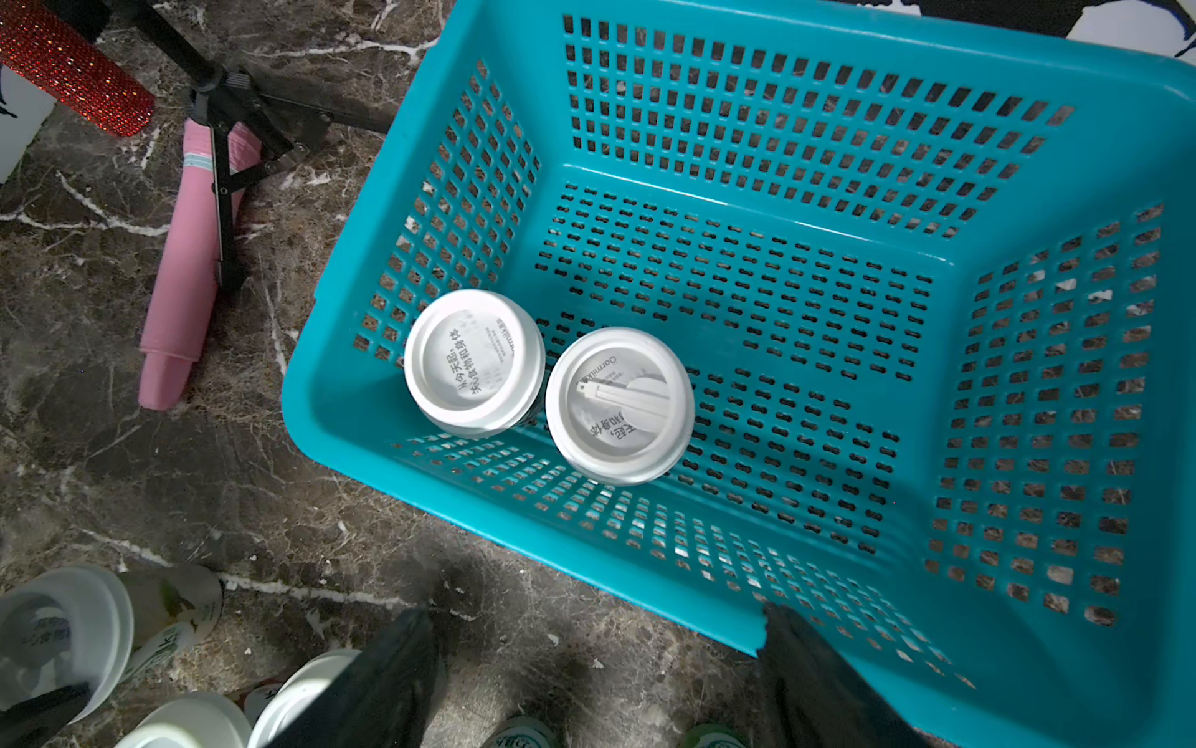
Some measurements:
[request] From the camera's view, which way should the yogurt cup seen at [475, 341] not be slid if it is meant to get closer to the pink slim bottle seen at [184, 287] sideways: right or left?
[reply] right
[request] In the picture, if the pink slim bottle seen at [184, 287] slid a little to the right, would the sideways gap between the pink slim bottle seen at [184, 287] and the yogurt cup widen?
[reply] no
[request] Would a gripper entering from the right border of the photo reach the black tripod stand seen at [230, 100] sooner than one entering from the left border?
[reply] no
